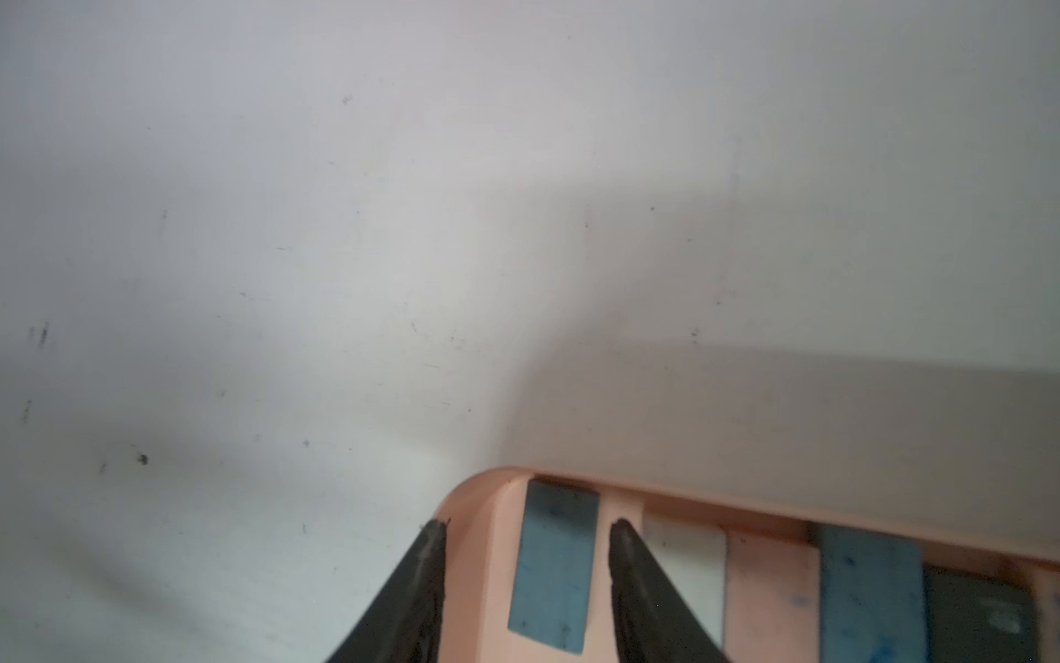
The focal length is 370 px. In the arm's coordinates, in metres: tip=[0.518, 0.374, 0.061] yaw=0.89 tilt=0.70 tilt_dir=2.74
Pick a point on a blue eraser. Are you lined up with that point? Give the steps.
Blue eraser: at (554, 563)
Spot straight below the gripper: (550, 510)
Offset right in the image ≈ 0.002 m
Offset up in the image ≈ -0.015 m
Image right, in the arm's axes = (cos(yaw), sin(yaw)) = (cos(0.89), sin(0.89)) = (0.629, 0.777)
Image up, in the arm's axes = (-sin(yaw), cos(yaw)) = (-0.777, 0.629)
Move = offset right × image right + offset up × image up = 0.002 × (0.629, 0.777) + (-0.015) × (-0.777, 0.629) = (0.013, -0.008) m
Goal = tip + move = (0.518, 0.374) + (0.013, -0.008) = (0.531, 0.366) m
Distance to move = √(0.013² + (-0.008)²) = 0.015 m
Lined up (within 0.02 m)? 0.015 < 0.02, so yes
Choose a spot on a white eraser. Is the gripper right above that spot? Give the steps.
White eraser: at (685, 569)
Spot straight below the gripper: (550, 510)
Offset right in the image ≈ 0.042 m
Offset up in the image ≈ -0.014 m
Image right, in the arm's axes = (cos(yaw), sin(yaw)) = (cos(0.89), sin(0.89)) = (0.629, 0.777)
Image up, in the arm's axes = (-sin(yaw), cos(yaw)) = (-0.777, 0.629)
Move = offset right × image right + offset up × image up = 0.042 × (0.629, 0.777) + (-0.014) × (-0.777, 0.629) = (0.037, 0.024) m
Goal = tip + move = (0.518, 0.374) + (0.037, 0.024) = (0.555, 0.398) m
Distance to move = √(0.037² + 0.024²) = 0.044 m
Lined up (within 0.02 m)? 0.044 ≥ 0.02, so no
